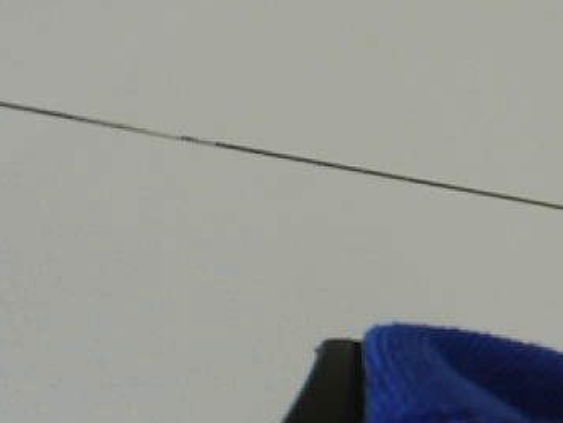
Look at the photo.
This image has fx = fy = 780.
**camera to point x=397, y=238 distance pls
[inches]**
It's 41.7 inches away.

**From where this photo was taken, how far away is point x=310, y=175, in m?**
I'd estimate 1.032 metres.

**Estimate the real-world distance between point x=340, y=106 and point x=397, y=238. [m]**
approx 0.197 metres

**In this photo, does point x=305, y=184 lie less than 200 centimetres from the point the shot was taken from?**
yep

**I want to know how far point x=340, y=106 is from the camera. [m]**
Estimated at 1.017 metres.

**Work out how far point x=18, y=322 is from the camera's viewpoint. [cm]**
102.9 centimetres.

